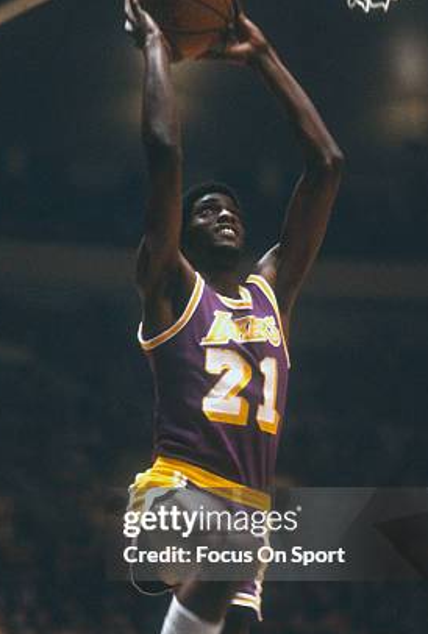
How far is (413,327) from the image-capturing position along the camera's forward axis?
28.3m

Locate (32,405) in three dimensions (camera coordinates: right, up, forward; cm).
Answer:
(-194, -94, 2808)

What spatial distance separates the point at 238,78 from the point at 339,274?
21.8 feet

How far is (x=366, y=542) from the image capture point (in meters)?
14.1

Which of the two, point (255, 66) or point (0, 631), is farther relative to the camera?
point (0, 631)

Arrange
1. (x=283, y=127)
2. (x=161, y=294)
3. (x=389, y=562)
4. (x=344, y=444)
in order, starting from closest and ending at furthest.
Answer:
(x=161, y=294) < (x=389, y=562) < (x=283, y=127) < (x=344, y=444)

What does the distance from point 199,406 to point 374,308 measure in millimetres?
20677

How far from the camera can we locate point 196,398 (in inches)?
296

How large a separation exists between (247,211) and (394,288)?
8.44 feet

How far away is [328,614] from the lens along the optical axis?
23.2m

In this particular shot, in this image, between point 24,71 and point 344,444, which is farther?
point 344,444

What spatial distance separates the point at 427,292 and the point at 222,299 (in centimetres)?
1975

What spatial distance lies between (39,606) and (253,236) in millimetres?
5111

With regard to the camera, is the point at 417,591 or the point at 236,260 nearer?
the point at 236,260

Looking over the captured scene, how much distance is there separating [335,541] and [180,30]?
4.77 m

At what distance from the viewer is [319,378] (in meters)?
29.0

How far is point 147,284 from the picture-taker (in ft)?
24.4

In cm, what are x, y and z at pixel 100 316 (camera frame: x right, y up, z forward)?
(-122, 1, 2835)

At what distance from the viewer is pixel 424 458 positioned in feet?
86.7

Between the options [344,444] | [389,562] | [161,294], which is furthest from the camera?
[344,444]

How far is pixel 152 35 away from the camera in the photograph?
24.5ft

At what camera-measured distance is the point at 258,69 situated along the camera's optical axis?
26.3 feet

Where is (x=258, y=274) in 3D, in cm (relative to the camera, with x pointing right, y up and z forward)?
(14, 13, 808)
